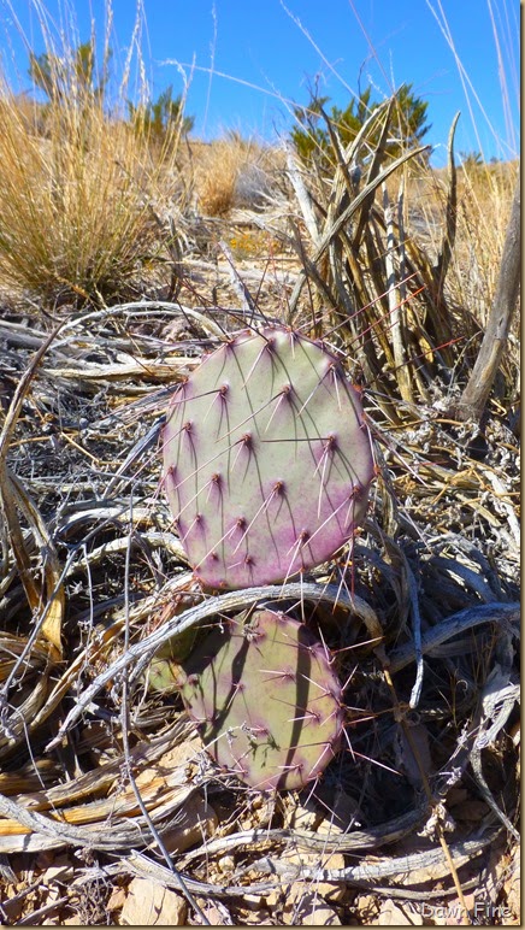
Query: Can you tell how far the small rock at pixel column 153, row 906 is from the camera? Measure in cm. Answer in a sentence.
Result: The small rock at pixel column 153, row 906 appears at a camera distance of 56.1 cm.
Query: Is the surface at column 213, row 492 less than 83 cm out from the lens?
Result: Yep
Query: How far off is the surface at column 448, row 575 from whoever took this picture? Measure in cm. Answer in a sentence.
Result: Relative to the camera, the surface at column 448, row 575 sits at a depth of 67.1 cm.
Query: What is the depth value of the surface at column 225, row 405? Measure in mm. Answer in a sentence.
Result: Relative to the camera, the surface at column 225, row 405 sits at a depth of 527 mm.
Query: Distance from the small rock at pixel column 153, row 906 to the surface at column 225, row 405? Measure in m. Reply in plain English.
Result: Straight-line distance, the surface at column 225, row 405 to the small rock at pixel column 153, row 906: 0.293 m.
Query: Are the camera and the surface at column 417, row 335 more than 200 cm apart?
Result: Nope
